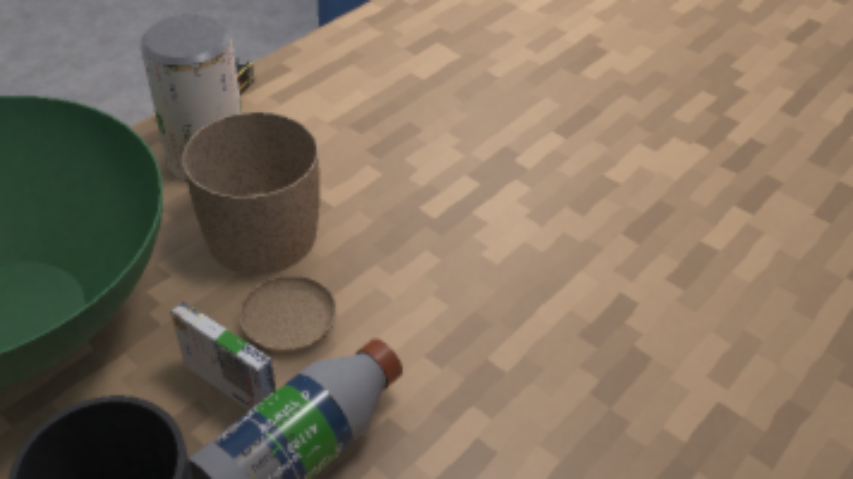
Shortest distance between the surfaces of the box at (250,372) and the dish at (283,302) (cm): 3
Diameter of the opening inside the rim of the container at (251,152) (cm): 9
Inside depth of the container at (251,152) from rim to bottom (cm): 8
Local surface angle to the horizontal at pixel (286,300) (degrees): 2
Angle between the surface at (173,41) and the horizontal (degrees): 0
